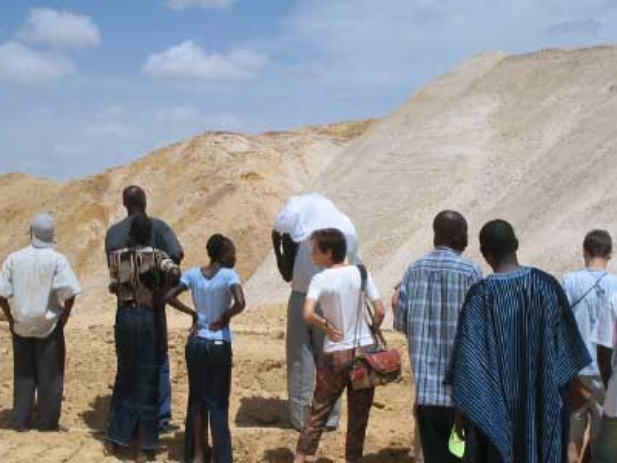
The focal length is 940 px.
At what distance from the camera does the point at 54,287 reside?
687cm

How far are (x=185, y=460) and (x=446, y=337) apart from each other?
2.40 meters

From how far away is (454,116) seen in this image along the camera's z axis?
71.2 feet

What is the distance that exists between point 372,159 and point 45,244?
15252mm

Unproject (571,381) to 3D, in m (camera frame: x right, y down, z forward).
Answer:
(1.16, 0.66, 4.13)

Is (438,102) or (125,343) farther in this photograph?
(438,102)

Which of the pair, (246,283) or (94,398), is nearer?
(94,398)

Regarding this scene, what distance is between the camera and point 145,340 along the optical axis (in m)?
6.38

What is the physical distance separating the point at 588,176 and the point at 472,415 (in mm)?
13503

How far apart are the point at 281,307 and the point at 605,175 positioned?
6.13 metres

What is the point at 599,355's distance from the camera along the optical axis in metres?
4.66

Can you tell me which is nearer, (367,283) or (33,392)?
(367,283)

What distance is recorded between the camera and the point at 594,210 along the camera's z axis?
50.9 feet

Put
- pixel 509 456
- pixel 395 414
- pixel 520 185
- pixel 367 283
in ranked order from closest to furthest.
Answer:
pixel 509 456 < pixel 367 283 < pixel 395 414 < pixel 520 185

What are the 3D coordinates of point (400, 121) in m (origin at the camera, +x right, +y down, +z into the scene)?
(2.28, -2.74, 23.32)

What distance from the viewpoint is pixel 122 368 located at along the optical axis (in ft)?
21.4

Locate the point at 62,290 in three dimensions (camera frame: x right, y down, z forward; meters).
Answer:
(-1.82, 0.44, 6.91)

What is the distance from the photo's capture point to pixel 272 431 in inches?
284

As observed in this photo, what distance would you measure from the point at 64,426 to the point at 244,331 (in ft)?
21.4

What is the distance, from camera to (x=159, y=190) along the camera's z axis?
2839cm

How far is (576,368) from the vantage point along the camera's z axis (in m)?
4.07

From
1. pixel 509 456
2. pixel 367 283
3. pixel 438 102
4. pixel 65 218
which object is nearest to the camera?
pixel 509 456

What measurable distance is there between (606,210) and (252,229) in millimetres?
11053
